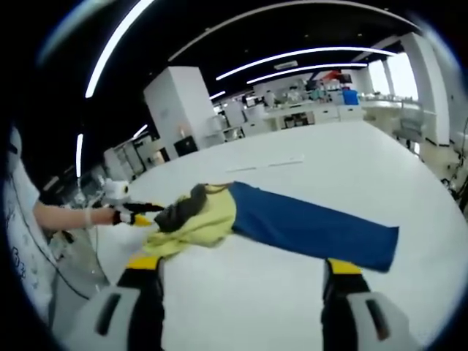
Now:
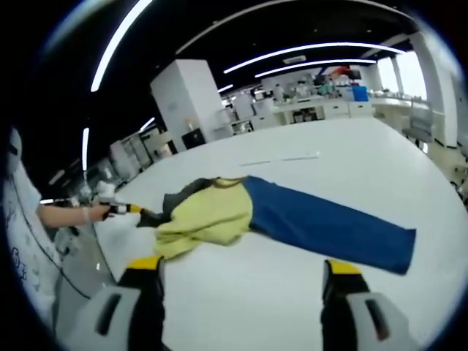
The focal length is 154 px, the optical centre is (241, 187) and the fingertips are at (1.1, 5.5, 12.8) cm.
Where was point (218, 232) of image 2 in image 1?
[203, 234]
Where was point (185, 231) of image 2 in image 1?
[173, 234]
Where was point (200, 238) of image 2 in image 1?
[187, 240]
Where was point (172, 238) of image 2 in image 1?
[161, 241]
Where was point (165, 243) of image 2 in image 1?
[155, 245]
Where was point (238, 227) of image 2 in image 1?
[221, 229]
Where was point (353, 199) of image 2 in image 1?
[336, 200]
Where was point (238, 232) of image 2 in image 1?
[222, 235]
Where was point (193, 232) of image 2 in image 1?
[180, 235]
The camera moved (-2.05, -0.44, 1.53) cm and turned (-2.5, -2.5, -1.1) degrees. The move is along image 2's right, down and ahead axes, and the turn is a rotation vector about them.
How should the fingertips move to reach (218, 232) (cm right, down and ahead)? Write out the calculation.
In image 1: (203, 234)
Lens distortion: small
Corrected for the turn = (203, 234) rotated by (2.5, 2.5, 1.1) degrees = (210, 226)
Shift in x = 210 - 218 = -8 px, too small to triangulate
Depth by eye ≈ 30.0 cm
Right of the camera ≈ -4.6 cm
Down from the camera ≈ 8.9 cm
Offset = (right, down, depth) - fingertips = (-4.6, 8.9, 30.0) - (1.1, 5.5, 12.8) = (-5.7, 3.4, 17.2) cm
Would closing now pinch that exact spot? no
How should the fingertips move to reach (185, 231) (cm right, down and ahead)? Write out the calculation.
In image 1: (173, 234)
Lens distortion: small
Corrected for the turn = (173, 234) rotated by (2.5, 2.5, 1.1) degrees = (181, 225)
Shift in y = 225 - 231 = -6 px, too small to triangulate
Depth by eye ≈ 31.1 cm
Right of the camera ≈ -12.2 cm
Down from the camera ≈ 9.5 cm
Offset = (right, down, depth) - fingertips = (-12.2, 9.5, 31.1) - (1.1, 5.5, 12.8) = (-13.3, 4.0, 18.3) cm
Would closing now pinch that exact spot? no
